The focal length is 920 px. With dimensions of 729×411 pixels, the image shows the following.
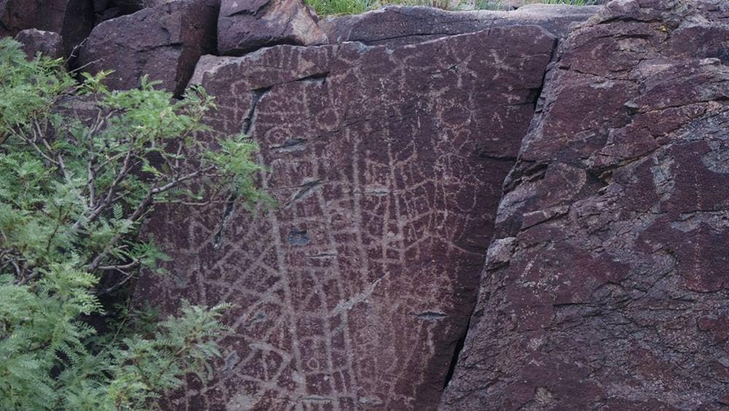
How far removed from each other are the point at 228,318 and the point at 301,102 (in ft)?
2.82

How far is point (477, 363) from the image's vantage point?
2814 mm

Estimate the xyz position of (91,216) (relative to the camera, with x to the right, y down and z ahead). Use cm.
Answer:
(-96, 4, 324)

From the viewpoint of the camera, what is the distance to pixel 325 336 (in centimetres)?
335

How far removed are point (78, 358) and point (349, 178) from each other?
1146mm

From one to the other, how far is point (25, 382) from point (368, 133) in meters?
1.48

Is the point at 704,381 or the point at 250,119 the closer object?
the point at 704,381

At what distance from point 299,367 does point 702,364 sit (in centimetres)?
143

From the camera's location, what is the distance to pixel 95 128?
356 centimetres

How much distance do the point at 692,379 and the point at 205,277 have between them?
5.76 feet

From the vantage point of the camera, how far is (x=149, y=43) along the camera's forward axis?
3.84m

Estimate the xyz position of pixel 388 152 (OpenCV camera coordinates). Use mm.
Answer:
(88, -195, 3420)

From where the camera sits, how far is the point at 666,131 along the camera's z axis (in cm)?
275

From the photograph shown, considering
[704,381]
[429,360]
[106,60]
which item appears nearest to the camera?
[704,381]

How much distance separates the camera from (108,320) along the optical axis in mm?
3488

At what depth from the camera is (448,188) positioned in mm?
3371

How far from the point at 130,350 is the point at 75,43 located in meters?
1.75

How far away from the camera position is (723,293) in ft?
8.52

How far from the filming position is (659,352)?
8.61 ft

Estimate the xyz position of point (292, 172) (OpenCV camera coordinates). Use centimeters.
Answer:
(-27, -12, 348)

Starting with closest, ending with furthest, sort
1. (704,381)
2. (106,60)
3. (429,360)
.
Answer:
(704,381), (429,360), (106,60)

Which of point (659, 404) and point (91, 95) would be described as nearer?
point (659, 404)

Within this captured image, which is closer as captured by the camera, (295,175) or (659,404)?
(659,404)
